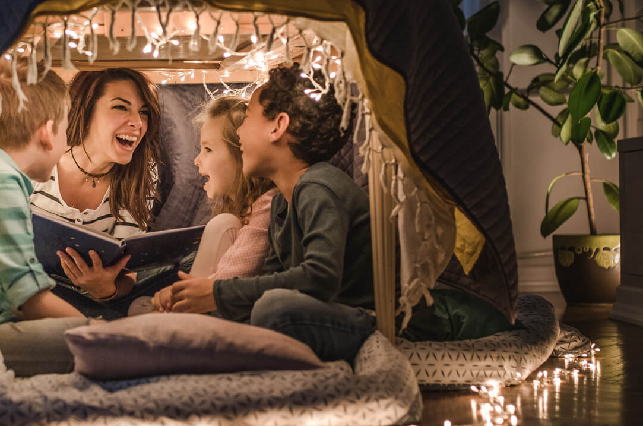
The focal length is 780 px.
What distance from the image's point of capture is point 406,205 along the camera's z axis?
1.56 metres

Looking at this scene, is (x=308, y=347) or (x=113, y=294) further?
(x=113, y=294)

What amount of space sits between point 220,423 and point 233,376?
0.11 meters

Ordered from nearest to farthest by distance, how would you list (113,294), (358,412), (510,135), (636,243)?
(358,412) → (113,294) → (636,243) → (510,135)

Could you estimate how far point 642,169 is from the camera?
8.52ft

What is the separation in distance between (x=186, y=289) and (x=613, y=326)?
4.92 ft

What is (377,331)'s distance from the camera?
1595 millimetres

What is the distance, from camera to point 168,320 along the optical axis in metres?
1.36

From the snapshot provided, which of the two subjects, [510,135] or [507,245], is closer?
[507,245]

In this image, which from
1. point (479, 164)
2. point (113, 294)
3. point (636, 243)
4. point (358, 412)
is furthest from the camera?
point (636, 243)

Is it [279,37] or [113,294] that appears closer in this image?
[279,37]

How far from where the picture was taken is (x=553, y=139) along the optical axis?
3.54 m

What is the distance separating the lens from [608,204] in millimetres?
3564

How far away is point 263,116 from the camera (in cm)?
182

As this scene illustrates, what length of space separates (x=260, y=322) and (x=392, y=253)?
1.00ft

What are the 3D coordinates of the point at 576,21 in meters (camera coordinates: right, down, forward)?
(0.88, -0.66, 2.77)

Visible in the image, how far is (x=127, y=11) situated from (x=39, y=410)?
78 cm

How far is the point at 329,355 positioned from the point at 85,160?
79cm

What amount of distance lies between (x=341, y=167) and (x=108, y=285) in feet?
2.05

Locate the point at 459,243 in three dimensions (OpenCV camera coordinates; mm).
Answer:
(302, 66, 1769)

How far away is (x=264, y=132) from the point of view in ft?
5.97

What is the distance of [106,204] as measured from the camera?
6.14ft

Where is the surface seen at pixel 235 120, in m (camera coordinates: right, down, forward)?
(-0.21, -0.23, 1.91)
